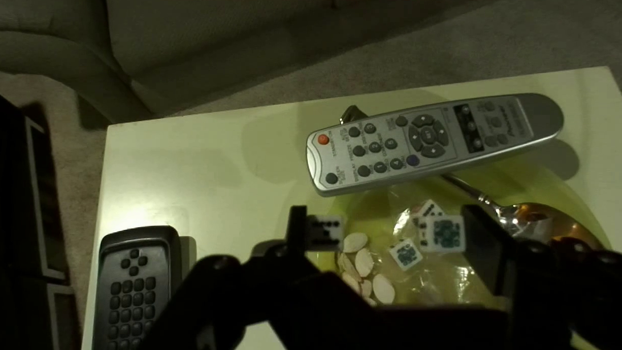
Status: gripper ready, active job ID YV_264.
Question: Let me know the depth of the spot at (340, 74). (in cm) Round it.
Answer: 138 cm

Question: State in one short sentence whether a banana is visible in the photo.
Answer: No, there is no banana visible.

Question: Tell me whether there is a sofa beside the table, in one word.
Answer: Yes

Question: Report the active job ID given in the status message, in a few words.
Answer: YV_264

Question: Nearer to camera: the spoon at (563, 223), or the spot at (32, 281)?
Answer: the spoon at (563, 223)

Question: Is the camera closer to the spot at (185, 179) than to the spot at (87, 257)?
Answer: yep

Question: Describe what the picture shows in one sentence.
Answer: A dark robotic gripper reaches over a pale table holding two remote-like devices and a yellow-green dish with a spoon, white oval pieces and small patterned cubes, with a sofa and carpet behind.

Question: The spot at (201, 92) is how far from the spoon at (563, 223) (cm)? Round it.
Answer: 127 cm

